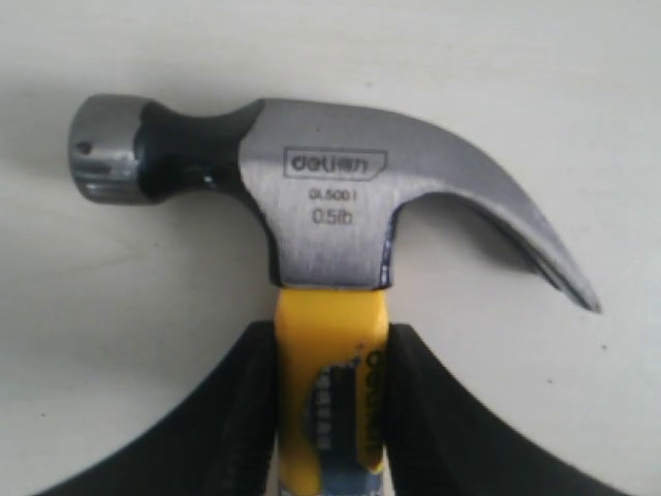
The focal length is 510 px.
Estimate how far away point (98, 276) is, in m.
0.125
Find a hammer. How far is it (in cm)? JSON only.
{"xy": [326, 173], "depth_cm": 8.6}
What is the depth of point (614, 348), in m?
0.128
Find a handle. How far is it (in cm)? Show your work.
Pixel: (332, 333)
Edge pixels: (280, 392), (382, 392)
Apparent size = 382 - 280 = 102 px
Real size ≈ 1.9 cm
Depth = focal length * real size / apparent size = 510 * 1.9 / 102 = 9.5 cm
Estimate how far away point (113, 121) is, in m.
0.093
